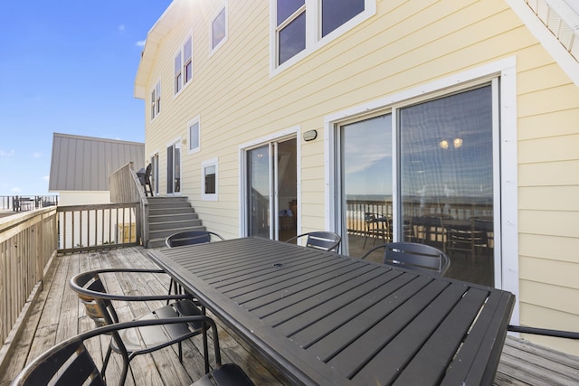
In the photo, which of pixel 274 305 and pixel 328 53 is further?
pixel 328 53

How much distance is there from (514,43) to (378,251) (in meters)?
2.26

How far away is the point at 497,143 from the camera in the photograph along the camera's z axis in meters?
2.13

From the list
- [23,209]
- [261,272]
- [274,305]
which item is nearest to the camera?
[274,305]

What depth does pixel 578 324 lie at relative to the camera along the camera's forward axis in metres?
1.80

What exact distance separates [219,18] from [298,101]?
3.89m

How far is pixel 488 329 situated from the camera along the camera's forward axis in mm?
992

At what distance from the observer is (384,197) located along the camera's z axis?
288cm

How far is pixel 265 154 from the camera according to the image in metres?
4.67

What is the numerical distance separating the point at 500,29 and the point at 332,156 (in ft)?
6.24

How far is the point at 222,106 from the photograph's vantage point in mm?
5836

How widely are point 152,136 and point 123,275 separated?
8.11 metres

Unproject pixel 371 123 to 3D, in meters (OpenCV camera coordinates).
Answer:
(0.95, -0.81, 3.04)

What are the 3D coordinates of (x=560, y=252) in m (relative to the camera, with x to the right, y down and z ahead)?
(1.93, 0.43, 1.87)

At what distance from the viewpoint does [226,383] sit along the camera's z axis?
1.12 meters

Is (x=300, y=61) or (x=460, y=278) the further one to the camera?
(x=300, y=61)

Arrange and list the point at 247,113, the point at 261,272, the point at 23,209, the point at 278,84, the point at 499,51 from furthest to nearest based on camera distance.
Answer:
the point at 23,209
the point at 247,113
the point at 278,84
the point at 499,51
the point at 261,272

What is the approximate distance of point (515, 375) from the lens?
67.4 inches

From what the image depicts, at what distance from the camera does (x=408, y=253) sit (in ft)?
6.79

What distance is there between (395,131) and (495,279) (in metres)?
1.58

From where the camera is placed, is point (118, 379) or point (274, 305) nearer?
point (274, 305)

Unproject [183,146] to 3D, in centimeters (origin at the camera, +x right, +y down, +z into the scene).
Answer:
(-316, -137, 780)

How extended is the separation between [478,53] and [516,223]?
1422 millimetres
